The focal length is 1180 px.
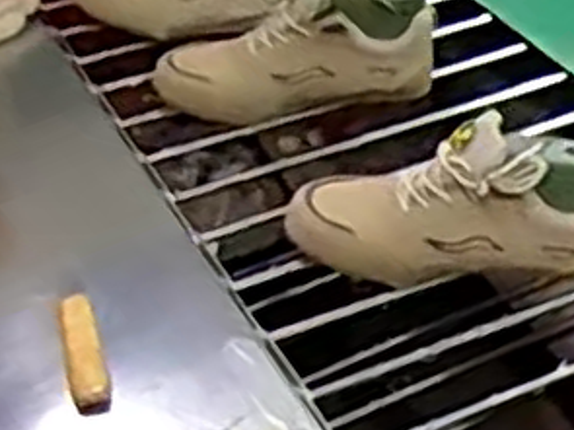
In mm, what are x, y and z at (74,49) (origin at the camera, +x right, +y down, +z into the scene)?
(-218, -170, 1224)

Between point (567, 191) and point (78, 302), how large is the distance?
37.4 centimetres

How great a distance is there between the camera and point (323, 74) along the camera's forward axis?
108.5cm

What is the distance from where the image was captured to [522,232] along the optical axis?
90.5 cm

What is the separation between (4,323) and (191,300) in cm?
13.6

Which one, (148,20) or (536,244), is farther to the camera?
(148,20)

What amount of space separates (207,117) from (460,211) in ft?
1.072

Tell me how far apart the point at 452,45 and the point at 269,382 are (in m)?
0.502

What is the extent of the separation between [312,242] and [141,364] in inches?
6.69

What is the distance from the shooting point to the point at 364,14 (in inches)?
41.82

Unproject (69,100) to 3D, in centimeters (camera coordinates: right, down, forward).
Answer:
(-21.8, -11.5, 119.3)

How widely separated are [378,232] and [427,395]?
1.328ft

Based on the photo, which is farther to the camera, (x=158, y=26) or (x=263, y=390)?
(x=158, y=26)

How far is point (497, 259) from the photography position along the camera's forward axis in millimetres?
902

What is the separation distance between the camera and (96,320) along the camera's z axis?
0.834m

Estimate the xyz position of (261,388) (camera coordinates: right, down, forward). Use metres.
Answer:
(-0.018, 0.122, 0.833)

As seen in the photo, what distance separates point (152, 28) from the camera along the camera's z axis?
1229mm

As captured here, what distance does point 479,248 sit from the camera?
90.2 cm

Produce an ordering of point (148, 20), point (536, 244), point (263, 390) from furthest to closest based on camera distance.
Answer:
point (148, 20)
point (536, 244)
point (263, 390)

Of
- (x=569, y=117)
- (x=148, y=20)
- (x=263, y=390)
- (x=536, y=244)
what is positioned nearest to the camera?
(x=263, y=390)

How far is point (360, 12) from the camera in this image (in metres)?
1.059

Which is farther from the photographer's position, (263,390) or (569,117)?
(569,117)

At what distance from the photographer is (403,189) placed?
0.920 metres
